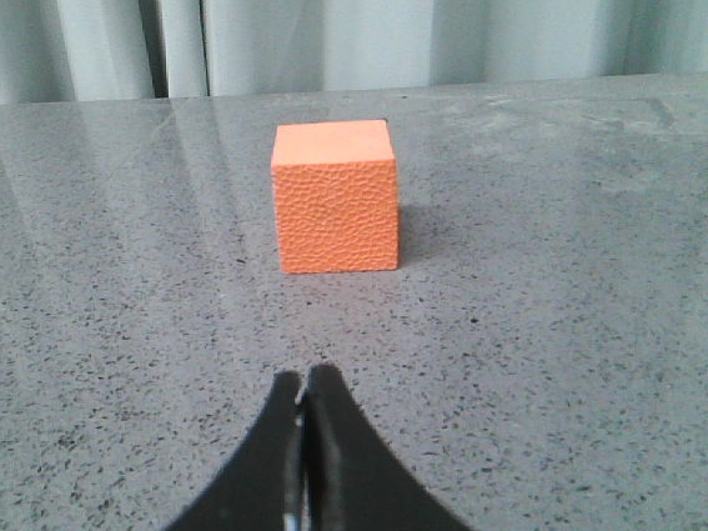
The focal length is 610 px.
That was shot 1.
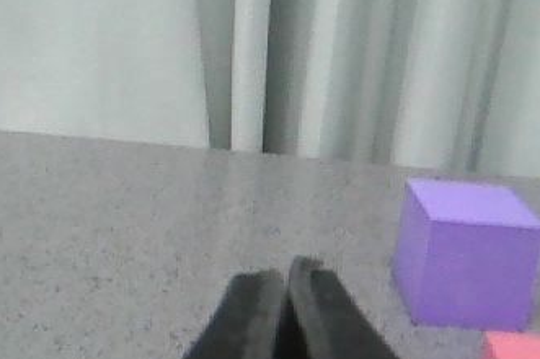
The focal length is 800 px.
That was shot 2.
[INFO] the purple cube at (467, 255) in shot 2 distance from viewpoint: 41.6 cm
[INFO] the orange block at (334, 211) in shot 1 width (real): 5.8 cm
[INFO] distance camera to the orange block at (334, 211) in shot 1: 29.6 cm
